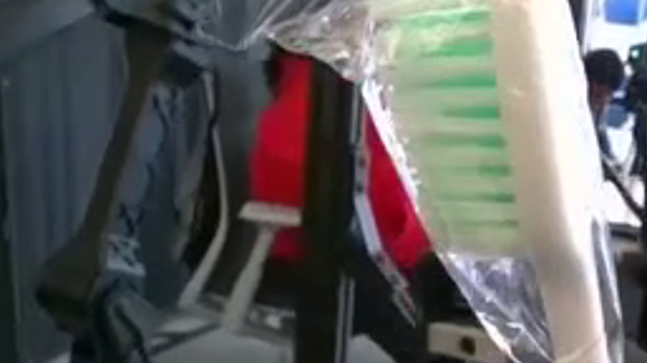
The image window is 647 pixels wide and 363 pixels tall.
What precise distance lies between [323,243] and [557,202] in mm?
537

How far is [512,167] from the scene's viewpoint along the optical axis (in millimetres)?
92

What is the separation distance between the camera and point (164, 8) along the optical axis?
0.791m

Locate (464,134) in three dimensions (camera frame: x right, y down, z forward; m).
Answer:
(0.017, -0.006, 0.096)

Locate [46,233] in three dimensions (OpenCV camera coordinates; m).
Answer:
(-0.829, 0.168, 2.779)

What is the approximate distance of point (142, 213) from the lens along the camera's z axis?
2.691 feet

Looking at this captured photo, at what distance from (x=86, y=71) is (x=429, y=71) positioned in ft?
9.377

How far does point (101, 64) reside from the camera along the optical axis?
2.885 meters

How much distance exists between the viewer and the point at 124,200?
0.785m

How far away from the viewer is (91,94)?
9.421ft

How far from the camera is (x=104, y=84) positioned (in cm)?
290.4

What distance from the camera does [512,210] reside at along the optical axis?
0.093 meters

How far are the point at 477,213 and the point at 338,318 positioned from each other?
0.541 metres

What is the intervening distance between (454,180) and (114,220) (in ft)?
2.338

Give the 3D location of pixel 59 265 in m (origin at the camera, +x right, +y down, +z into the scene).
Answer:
(-0.228, 0.077, 0.795)

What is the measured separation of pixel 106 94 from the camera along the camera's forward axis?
2921mm
